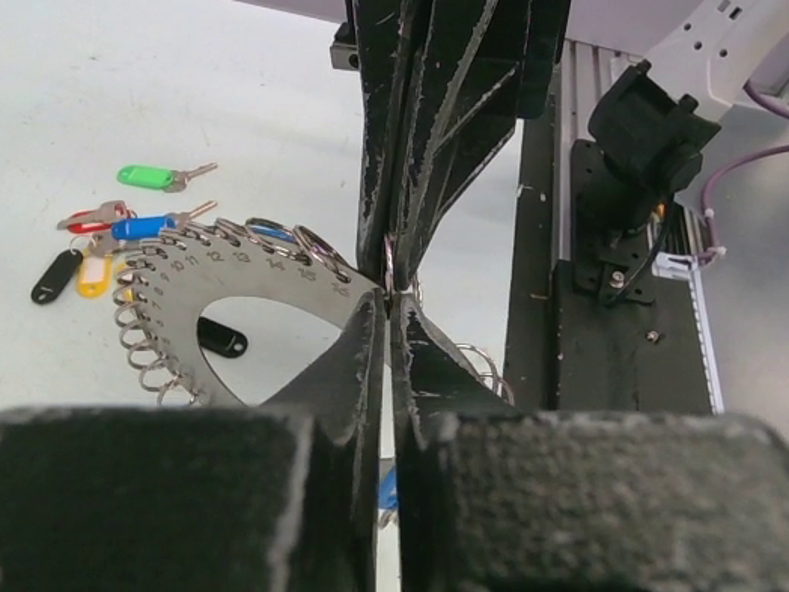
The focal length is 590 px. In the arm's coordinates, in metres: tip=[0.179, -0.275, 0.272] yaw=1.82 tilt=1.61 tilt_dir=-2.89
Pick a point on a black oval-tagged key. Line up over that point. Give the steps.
Black oval-tagged key: pixel (54, 279)
Where the gripper would land: (339, 562)
Offset right in the image ≈ -0.223 m
Offset up in the image ≈ 0.182 m
Image right, in the arm's axes = (cos(yaw), sin(yaw)) = (cos(1.82), sin(1.82)) = (-0.247, 0.969)
Image up, in the arm's axes = (-sin(yaw), cos(yaw)) = (-0.969, -0.247)
Move = offset right * image right + offset up * image up = -0.223 * (-0.247, 0.969) + 0.182 * (-0.969, -0.247) = (-0.121, -0.261) m
Target = tip + move = (0.179, -0.275) + (-0.121, -0.261) = (0.058, -0.536) m
Distance to move = sqrt((-0.121)^2 + (-0.261)^2) = 0.288 m
Lined up already (within 0.02 m)? 0.288 >= 0.02, so no
